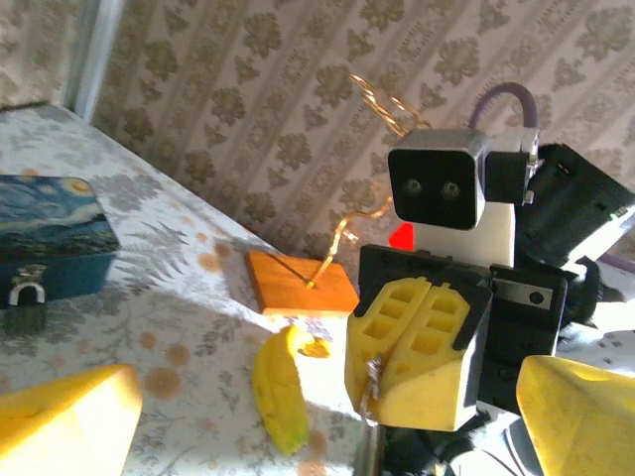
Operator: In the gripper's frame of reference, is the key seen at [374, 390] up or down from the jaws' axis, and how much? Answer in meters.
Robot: 0.035 m down
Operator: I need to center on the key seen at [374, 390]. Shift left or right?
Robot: Right
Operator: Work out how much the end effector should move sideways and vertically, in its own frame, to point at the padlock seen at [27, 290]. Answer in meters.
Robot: 0.297 m left / 0.142 m down
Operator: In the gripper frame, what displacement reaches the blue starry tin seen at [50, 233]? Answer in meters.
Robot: 0.286 m left / 0.098 m down / 0.292 m forward
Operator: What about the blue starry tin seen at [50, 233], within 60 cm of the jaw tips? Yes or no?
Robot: Yes
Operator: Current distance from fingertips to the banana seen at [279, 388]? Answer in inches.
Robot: 15.4 in
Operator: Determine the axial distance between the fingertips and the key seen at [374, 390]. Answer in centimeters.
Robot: 2.9 cm
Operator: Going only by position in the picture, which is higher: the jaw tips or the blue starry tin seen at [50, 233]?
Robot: The blue starry tin seen at [50, 233]
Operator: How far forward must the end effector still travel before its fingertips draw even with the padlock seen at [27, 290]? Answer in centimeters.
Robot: 25.2 cm
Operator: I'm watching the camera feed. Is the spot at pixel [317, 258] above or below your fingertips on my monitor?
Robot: Above
